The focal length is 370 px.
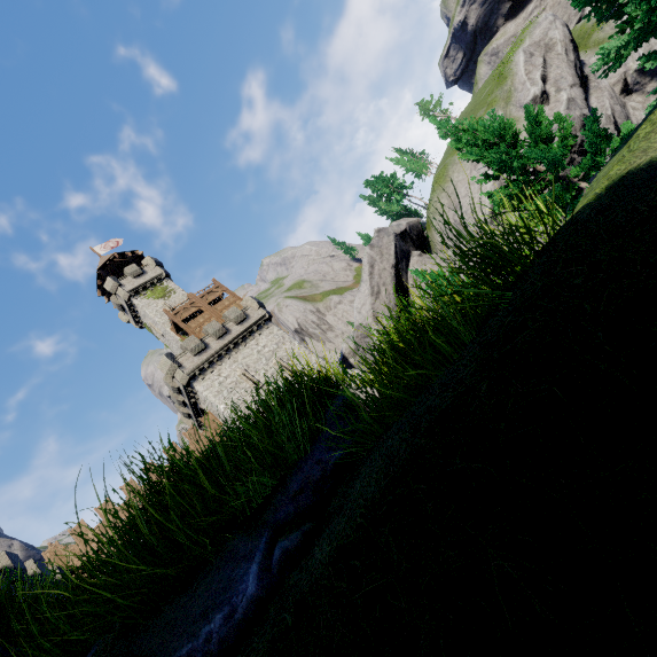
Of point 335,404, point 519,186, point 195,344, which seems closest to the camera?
point 335,404

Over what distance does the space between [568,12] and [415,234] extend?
51673 mm

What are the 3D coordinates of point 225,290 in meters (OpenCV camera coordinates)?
(-11.22, -4.02, 39.19)

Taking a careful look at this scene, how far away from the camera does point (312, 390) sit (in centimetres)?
413

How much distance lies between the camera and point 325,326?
2529 inches

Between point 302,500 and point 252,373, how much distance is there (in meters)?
30.9

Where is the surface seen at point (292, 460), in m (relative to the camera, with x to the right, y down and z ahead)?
(-0.29, 1.05, 2.87)

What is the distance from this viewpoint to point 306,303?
6829 centimetres

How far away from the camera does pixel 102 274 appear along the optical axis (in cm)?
4459

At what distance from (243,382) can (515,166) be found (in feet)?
84.2

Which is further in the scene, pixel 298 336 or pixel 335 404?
pixel 298 336

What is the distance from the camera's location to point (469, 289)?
2142mm

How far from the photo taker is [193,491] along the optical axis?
104 inches

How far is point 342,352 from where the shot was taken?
145ft

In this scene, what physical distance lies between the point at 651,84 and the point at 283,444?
190 feet

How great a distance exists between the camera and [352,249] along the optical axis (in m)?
73.8

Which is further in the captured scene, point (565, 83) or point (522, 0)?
point (522, 0)

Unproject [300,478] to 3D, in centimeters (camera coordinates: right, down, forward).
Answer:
(-22, 118, 284)

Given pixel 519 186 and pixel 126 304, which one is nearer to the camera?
pixel 519 186

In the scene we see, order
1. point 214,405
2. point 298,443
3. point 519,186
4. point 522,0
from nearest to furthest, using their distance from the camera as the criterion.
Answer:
point 298,443 < point 519,186 < point 214,405 < point 522,0

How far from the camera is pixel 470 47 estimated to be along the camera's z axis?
2881 inches

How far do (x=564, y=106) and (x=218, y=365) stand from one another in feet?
128

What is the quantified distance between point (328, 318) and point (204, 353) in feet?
111
